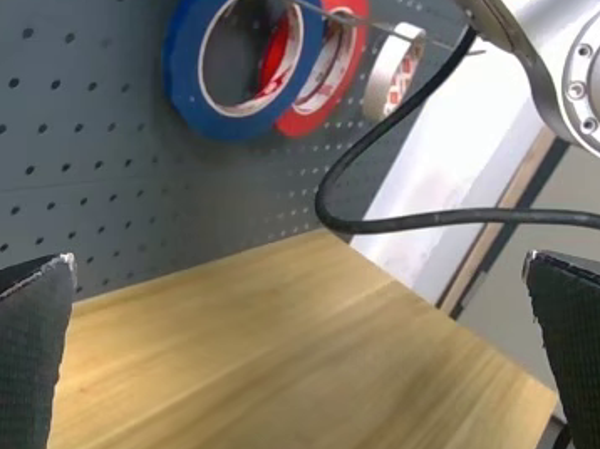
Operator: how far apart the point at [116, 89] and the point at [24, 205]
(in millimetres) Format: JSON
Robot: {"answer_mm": 84}
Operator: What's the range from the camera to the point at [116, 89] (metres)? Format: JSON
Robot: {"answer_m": 0.360}
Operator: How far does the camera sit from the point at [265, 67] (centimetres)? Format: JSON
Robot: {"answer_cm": 43.9}
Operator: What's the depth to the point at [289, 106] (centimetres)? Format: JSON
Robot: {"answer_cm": 47.5}
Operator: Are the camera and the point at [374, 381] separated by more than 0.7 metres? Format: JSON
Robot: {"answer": false}
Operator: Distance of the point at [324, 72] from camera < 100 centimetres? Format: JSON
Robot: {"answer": true}
